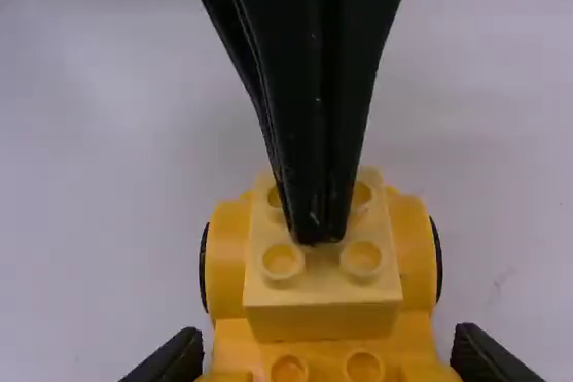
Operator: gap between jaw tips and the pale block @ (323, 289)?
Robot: The fingertips are 0.024 m from the pale block @ (323, 289).
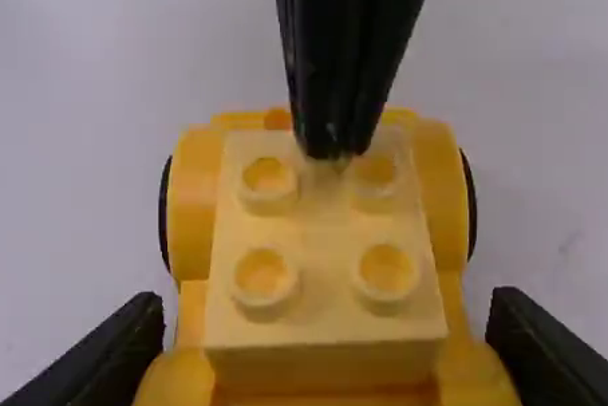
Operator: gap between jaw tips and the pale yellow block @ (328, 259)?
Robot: The fingertips are 0.024 m from the pale yellow block @ (328, 259).
